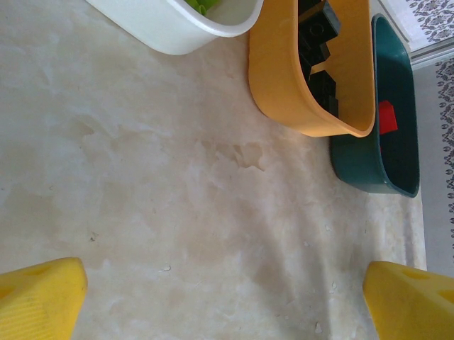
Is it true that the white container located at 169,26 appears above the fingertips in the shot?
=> Yes.
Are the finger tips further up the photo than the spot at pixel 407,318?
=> Yes.
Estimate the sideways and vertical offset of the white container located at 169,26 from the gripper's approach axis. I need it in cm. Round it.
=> Left: 3 centimetres / up: 8 centimetres.
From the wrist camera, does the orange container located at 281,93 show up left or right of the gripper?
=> Right.
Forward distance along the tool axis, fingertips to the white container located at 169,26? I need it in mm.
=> 124 millimetres.
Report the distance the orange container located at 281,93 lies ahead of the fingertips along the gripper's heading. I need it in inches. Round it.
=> 7 inches.
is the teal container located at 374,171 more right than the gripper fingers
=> Yes.
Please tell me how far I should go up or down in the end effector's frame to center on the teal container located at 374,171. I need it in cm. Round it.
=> Down: 7 centimetres.
